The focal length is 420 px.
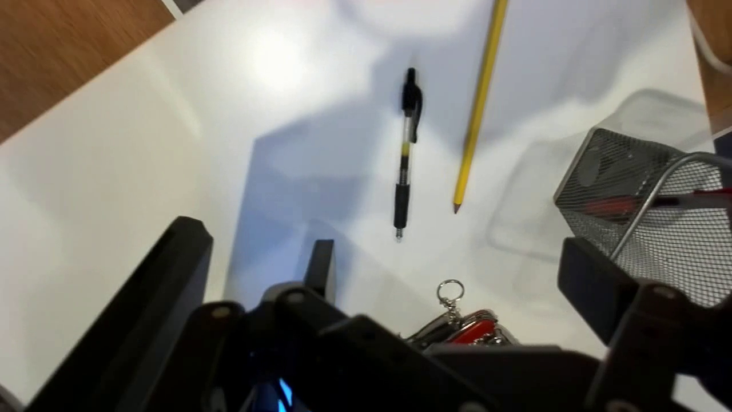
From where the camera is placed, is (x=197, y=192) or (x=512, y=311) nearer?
(x=197, y=192)

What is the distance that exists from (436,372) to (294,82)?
263 millimetres

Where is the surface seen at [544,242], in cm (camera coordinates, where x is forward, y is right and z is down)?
(36.7, 15.3, 3.0)

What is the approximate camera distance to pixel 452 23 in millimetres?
286

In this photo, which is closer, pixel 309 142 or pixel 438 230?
pixel 309 142

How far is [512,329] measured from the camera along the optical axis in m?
0.409

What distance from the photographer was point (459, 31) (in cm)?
28.9

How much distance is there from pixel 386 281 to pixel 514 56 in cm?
21.2

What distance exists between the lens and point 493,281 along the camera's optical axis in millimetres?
383

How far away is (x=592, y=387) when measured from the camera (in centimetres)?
7.5

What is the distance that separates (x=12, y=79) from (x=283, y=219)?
1039 mm

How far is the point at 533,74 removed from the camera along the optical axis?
0.302 metres

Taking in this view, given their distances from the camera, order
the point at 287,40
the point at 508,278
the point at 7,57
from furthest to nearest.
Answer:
the point at 7,57, the point at 508,278, the point at 287,40

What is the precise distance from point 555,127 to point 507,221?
0.085 metres

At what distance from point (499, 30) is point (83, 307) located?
421mm

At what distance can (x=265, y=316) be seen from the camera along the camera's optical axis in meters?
0.115

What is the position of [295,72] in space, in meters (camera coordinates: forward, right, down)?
(0.298, -0.052, -0.096)

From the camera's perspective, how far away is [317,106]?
309 millimetres

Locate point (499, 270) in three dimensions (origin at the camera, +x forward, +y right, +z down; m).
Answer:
(0.378, 0.118, 0.056)

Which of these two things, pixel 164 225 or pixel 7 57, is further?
pixel 7 57

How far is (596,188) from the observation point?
0.961ft

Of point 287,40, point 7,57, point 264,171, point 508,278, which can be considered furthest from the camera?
point 7,57

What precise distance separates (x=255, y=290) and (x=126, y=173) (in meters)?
0.143
